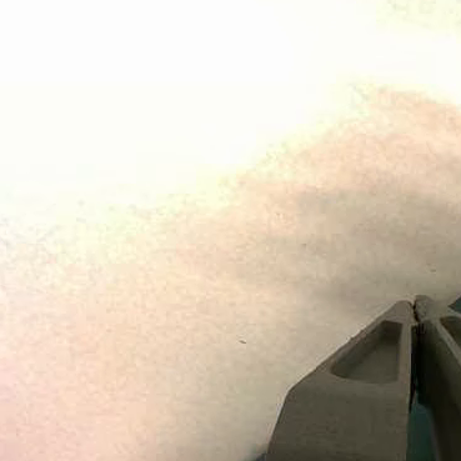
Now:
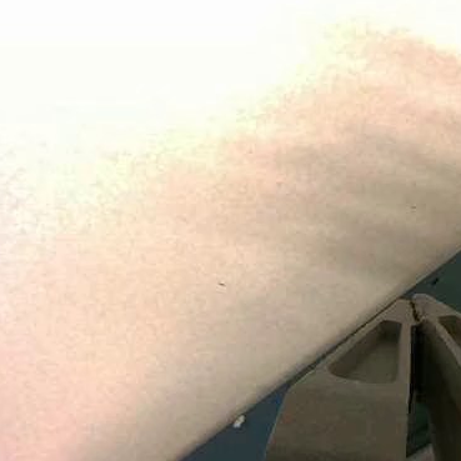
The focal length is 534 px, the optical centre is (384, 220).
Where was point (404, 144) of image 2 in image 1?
[411, 198]
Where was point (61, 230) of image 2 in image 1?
[86, 283]
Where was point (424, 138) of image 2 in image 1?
[430, 192]
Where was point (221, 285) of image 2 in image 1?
[236, 336]
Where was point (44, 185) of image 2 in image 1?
[72, 240]
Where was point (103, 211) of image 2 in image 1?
[126, 264]
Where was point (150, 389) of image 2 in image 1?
[163, 442]
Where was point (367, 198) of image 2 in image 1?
[377, 249]
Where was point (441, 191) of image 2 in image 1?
[447, 243]
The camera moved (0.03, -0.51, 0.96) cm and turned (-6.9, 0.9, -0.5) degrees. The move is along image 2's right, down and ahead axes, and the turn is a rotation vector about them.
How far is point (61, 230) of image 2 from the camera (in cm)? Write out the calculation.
Match in image 1: (86, 283)
Lens distortion: small
Without the rotation = (86, 283) rotated by (6.9, -0.9, 0.5) degrees = (77, 216)
Parallax in x = 77 − 61 = 16 px
Pixels from centre = 77 − 384 = -307 px
Depth = (focal length × move right − pixels from centre × move ahead) ÷ parallax = (534 × 0.03 − (-307) × 0.96) ÷ 16 = (16.02 − (-294.72)) ÷ 16 = 310.74 ÷ 16 = 19.4 cm
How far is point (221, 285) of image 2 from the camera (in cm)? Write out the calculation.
Match in image 1: (236, 336)
Lens distortion: small
Without the rotation = (236, 336) rotated by (6.9, -0.9, 0.5) degrees = (229, 269)
Parallax in y = 269 − 285 = -16 px
Pixels from centre = 269 − 220 = 49 px
Depth = (focal length × move down − pixels from centre × move ahead) ÷ parallax = (534 × (-0.51) − 49 × 0.96) ÷ (-16) = (-272.34 − 47.04) ÷ (-16) = -319.38 ÷ (-16) = 20.0 cm
